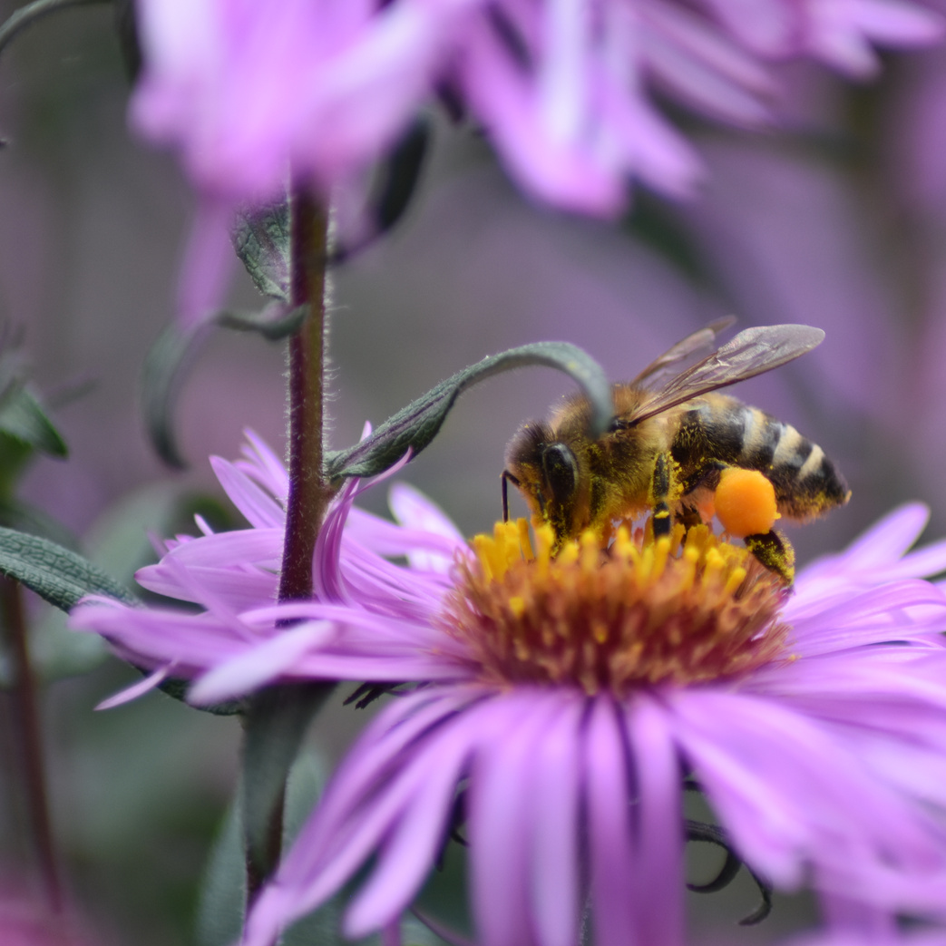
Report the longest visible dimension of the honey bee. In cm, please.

Best guess, 1.5 cm.

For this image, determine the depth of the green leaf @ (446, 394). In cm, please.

Maybe 7.2 cm.

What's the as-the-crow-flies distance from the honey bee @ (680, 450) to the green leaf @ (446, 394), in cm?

roughly 3.0 cm

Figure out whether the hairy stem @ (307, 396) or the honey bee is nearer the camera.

The hairy stem.

